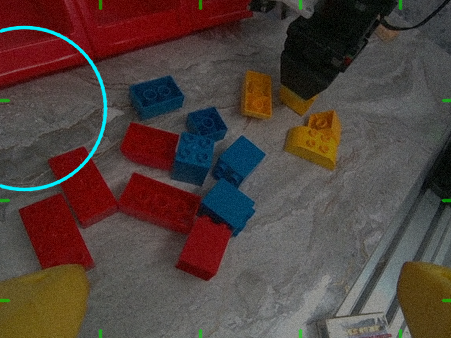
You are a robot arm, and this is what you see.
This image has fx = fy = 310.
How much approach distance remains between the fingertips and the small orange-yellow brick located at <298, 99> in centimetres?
30.5
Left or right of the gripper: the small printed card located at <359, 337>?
right
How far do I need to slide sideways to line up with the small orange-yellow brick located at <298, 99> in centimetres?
right: 7.0
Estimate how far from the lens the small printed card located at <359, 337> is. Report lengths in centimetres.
25.8
